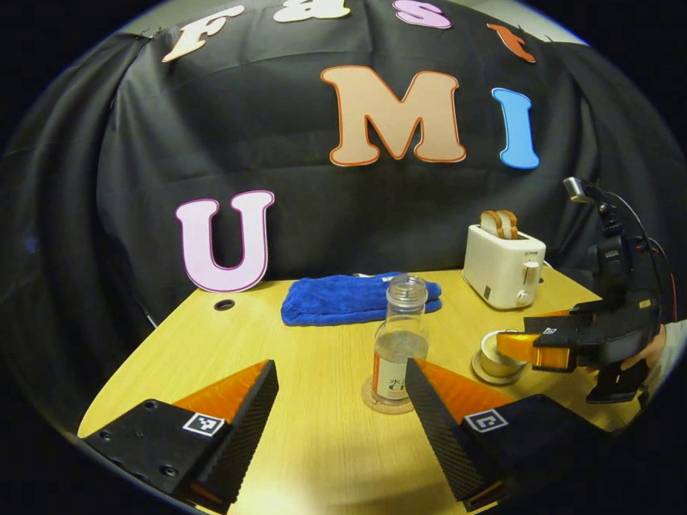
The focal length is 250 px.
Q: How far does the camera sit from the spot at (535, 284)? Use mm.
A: 395 millimeters.
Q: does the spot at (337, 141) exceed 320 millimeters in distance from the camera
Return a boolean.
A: True
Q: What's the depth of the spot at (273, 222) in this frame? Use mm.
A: 591 millimeters.
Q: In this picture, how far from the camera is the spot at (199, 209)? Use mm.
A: 549 millimeters.
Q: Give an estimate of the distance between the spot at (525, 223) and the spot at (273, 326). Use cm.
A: It comes to 72.8 centimeters.
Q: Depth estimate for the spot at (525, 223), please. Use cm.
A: 56.7 centimeters.
